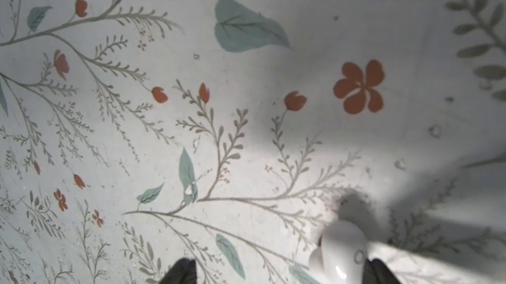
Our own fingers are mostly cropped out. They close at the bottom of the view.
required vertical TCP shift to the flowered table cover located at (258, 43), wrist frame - 6.0 centimetres up
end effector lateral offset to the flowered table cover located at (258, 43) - 0.9 centimetres to the left
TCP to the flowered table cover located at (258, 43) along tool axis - 4.2 centimetres
